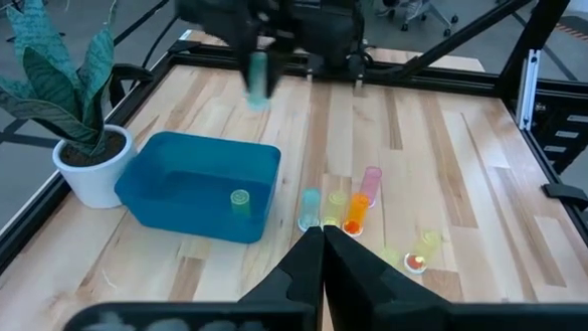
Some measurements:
What advance is still needed to bring the fingertips level with the green plant? Use cm.
27.1 cm
Is the teal basket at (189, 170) to your left, gripper-wise?
yes
right of the claw: the green plant?
no
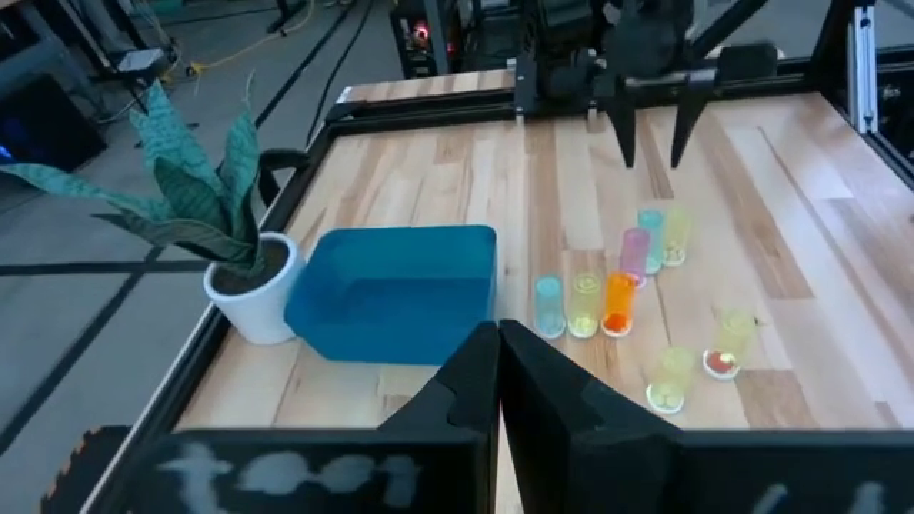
What advance is still needed to bring the fingertips level with the green plant? Use cm.
23.2 cm
Is the green plant to your left, gripper-wise?
yes
right of the claw: the teal-blue basket at (392, 299)?
no
